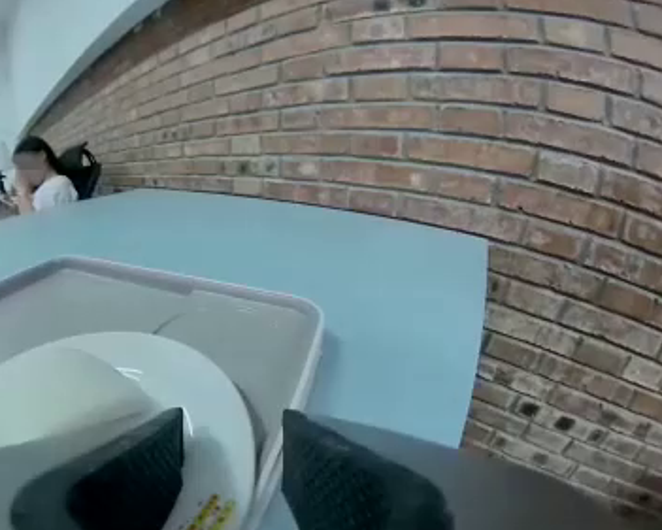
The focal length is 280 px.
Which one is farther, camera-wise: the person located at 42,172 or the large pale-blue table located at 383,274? Depth comparison of the person located at 42,172 and the large pale-blue table located at 383,274: the farther is the person.
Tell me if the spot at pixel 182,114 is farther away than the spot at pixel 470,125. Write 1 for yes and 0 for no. 1
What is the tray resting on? The tray is resting on a pale-blue table.
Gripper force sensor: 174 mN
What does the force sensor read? The gripper force sensor reads 174 mN.
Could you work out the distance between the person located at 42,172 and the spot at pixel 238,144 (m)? Straight-line distance, the person located at 42,172 to the spot at pixel 238,144: 0.886 m.
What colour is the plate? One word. White
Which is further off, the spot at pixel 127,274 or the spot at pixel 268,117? Of the spot at pixel 127,274 and the spot at pixel 268,117, the one with the larger depth is the spot at pixel 268,117.
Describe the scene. A grey tray holding a round white plate sits on a table beside a brick wall. Two dark gripper fingers reach in from the bottom of the view, close to the plate. In the background on the left, a person with dark hair is near a black backpack or chair.
